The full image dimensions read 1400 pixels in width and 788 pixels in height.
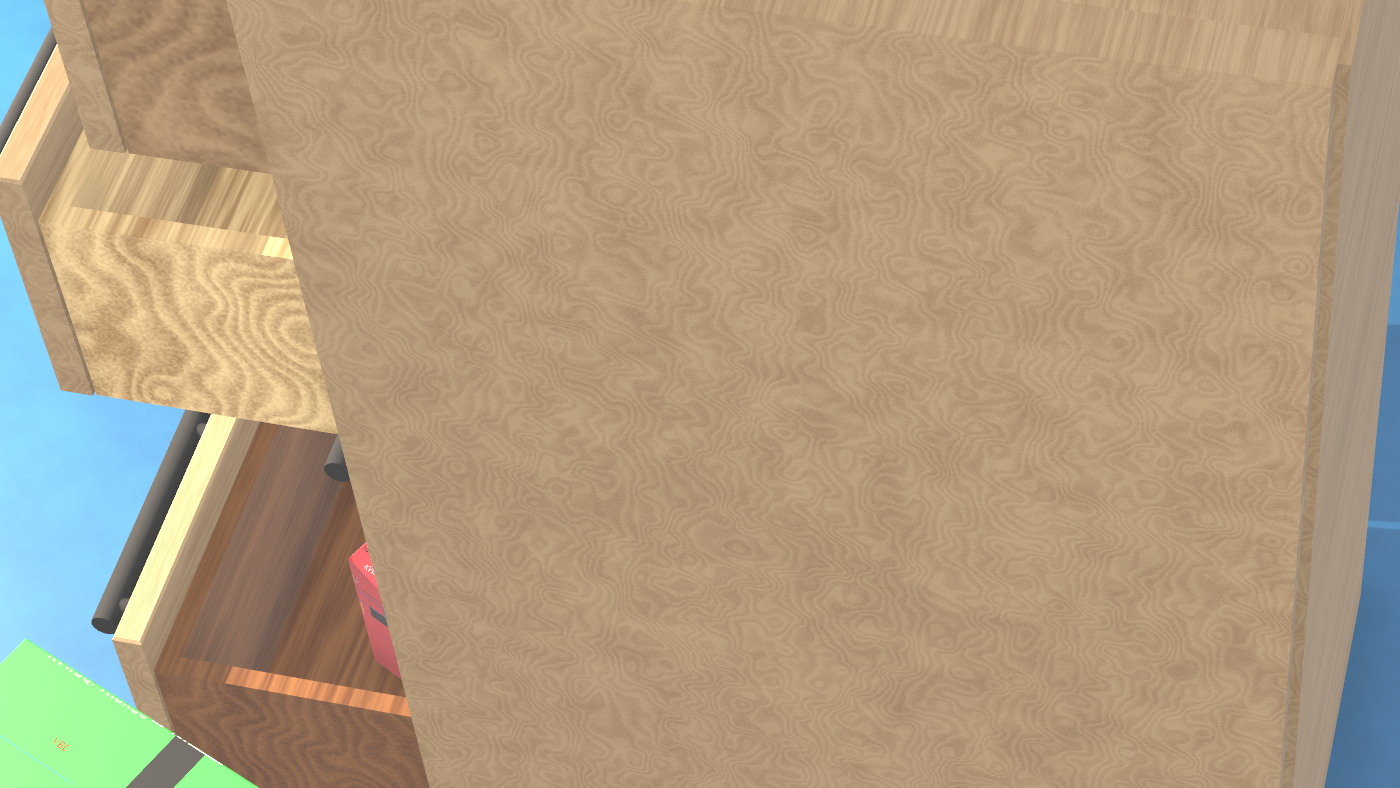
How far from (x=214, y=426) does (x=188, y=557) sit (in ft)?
0.191

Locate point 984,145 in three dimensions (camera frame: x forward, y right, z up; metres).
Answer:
(0.988, 0.077, 0.067)

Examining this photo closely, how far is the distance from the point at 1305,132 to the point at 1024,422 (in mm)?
160

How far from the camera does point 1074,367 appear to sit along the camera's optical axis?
3.450ft

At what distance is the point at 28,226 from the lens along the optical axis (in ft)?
3.868

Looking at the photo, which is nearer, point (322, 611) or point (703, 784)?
point (703, 784)

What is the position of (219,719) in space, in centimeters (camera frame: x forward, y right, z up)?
(140.0, -18.5, -12.5)

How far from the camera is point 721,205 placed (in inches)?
40.82

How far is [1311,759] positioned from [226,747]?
0.419m

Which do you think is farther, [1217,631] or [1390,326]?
[1390,326]

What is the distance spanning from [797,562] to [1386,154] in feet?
0.757

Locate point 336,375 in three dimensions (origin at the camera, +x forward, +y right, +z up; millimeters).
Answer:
(1151, -115, 6)

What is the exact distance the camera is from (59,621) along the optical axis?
153.7 centimetres

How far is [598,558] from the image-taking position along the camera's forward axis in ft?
3.914

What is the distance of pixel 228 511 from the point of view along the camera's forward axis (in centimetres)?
142.9

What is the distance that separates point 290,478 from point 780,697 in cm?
32.2

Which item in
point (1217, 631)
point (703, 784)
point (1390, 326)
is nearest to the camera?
point (1217, 631)

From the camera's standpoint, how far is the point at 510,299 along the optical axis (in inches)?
43.18

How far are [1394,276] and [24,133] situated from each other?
67.1 cm

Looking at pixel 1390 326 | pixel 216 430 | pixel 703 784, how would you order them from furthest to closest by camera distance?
pixel 1390 326, pixel 216 430, pixel 703 784

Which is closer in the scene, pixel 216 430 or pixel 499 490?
pixel 499 490

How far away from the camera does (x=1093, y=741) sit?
1200mm

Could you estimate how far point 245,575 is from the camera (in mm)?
1444
